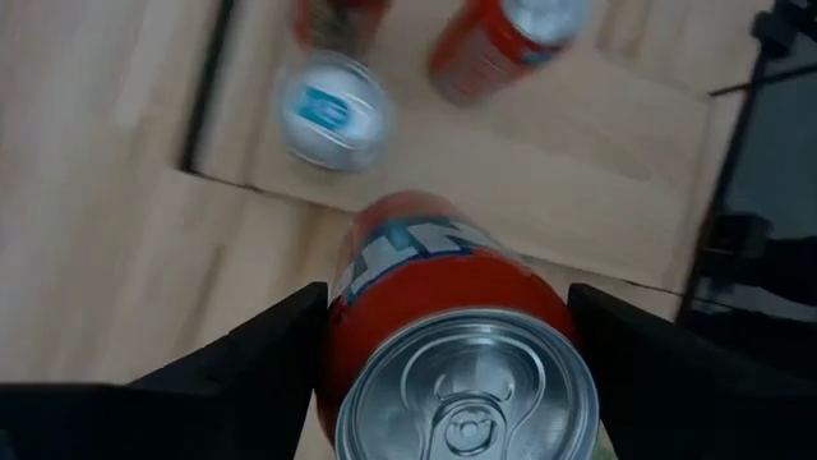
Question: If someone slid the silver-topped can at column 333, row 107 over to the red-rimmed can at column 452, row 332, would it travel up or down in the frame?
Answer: down

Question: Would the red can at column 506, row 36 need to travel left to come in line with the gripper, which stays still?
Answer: yes

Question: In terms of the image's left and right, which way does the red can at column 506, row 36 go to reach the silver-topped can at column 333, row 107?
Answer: left

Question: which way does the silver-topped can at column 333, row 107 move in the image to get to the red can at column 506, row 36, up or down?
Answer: up

